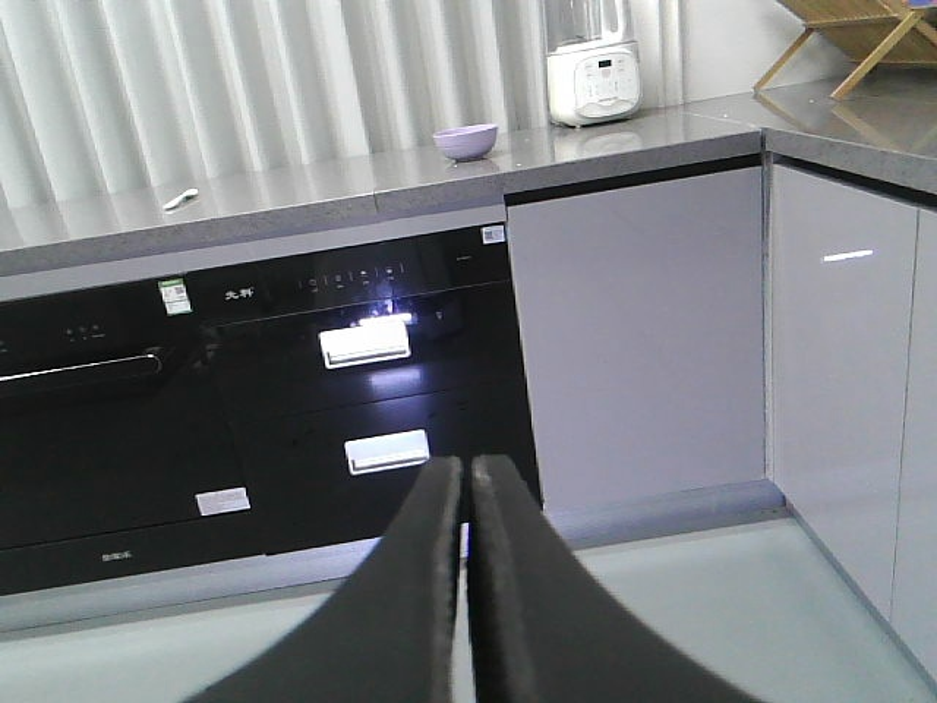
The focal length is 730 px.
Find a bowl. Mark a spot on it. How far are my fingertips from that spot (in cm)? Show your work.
Where the fingertips would meet: at (469, 515), depth ≈ 12.0 cm
Bowl: at (466, 142), depth ≈ 143.4 cm
Ahead = object depth − fingertip depth = 143.4 − 12.0 = 131.4 cm
Right of the fingertips ≈ -0.5 cm
Down from the fingertips ≈ -40.0 cm
Total distance = √(ahead² + right² + down²) = √(131.4² + (-0.5)² + (-40.0)²) = 137.4 cm
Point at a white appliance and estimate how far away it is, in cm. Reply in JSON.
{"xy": [593, 66], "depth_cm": 163.3}
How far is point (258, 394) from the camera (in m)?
1.428
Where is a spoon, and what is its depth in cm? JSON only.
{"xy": [180, 198], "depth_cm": 153.7}
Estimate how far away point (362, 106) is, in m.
1.855
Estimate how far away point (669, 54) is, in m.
1.817
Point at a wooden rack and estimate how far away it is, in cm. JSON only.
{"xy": [864, 35], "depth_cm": 156.0}
